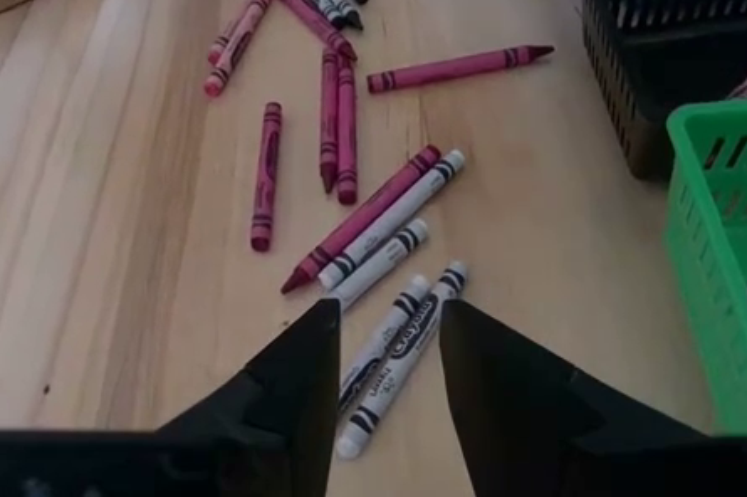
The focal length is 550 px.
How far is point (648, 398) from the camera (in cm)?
17.8
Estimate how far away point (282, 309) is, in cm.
21.7
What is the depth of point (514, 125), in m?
0.249
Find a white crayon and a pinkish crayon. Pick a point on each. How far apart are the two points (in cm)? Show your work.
White crayon: pixel (422, 326), depth: about 19.8 cm
Pinkish crayon: pixel (516, 57), depth: about 26.5 cm
Gap in the image plane: about 13.2 cm
Depth gap = 26.5 - 19.8 = 6.7 cm
Distance = sqrt(gap in the image plane^2 + depth gap^2) = sqrt(13.2^2 + 6.7^2) = 14.8 cm
